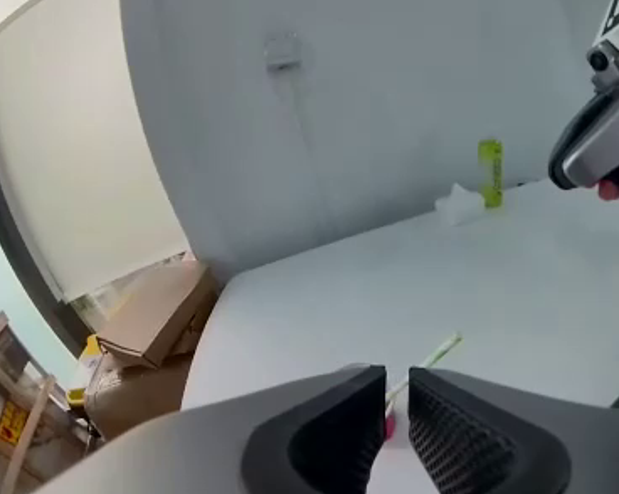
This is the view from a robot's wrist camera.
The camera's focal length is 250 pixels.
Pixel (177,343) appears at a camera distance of 52.4 centimeters.
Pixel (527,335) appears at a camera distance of 24.1 centimeters.
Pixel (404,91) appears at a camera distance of 60.8 centimeters.
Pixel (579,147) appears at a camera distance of 9.0 centimeters.
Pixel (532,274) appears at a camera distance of 31.8 centimeters.
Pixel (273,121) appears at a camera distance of 62.0 centimeters.
